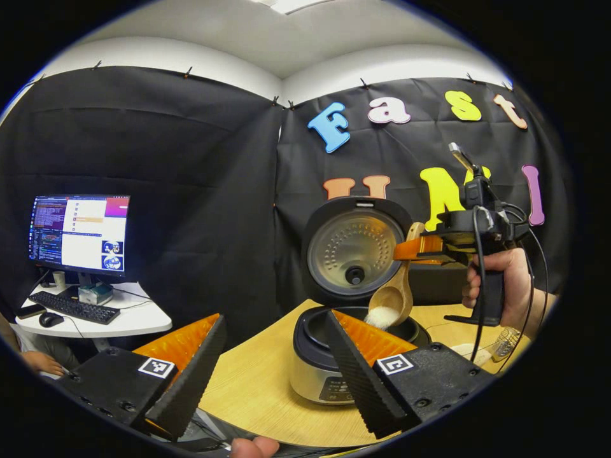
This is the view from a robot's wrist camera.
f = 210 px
distant one of the wooden table seen at (254, 381), point (242, 336) = point (242, 336)
front-most of point (339, 179), the small white desk seen at (126, 318) = small white desk seen at (126, 318)
point (230, 208) to the rice cooker seen at (317, 362) dist (centimeters) = 82.9
